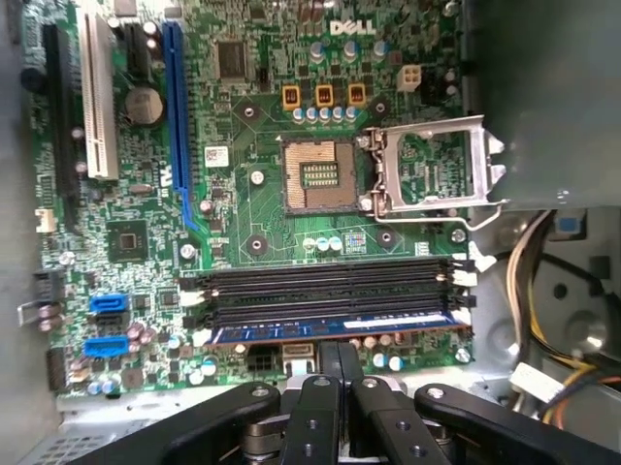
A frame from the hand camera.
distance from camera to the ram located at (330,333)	19.8 cm
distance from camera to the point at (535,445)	8.2 cm
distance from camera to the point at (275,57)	21.7 cm
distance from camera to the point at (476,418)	9.5 cm
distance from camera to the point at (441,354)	23.1 cm
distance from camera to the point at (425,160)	22.4 cm
